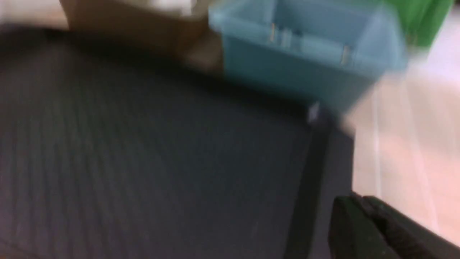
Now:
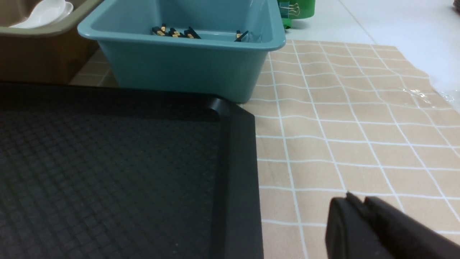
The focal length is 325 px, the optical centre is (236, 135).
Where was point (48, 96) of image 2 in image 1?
[161, 71]
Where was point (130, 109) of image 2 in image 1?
[228, 103]
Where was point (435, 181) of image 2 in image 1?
out of view
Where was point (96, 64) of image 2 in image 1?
[205, 53]
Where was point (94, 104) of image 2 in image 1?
[198, 89]
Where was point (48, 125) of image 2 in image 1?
[156, 97]
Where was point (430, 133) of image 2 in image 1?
out of view
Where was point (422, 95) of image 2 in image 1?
out of view
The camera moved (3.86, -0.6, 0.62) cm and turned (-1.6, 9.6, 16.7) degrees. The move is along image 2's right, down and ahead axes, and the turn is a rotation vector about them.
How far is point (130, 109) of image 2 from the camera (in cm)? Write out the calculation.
Same point in image 1: (228, 103)
Lens distortion: small
Corrected for the turn = (228, 103) rotated by (1.6, -9.6, -16.7) degrees = (163, 105)
Parallax in x = 163 - 130 = 33 px
Pixels from centre = 163 - 236 = -73 px
Depth = (focal length * move right - pixels from centre * move ahead) / parallax = (325 * 3.86 - (-73) * 0.62) / 33 = (1254.5 - (-45.26)) / 33 = 1299.76 / 33 = 39.4 cm
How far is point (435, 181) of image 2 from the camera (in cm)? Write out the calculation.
Same point in image 1: out of view, so can't triangulate
Depth by eye: about 34.8 cm
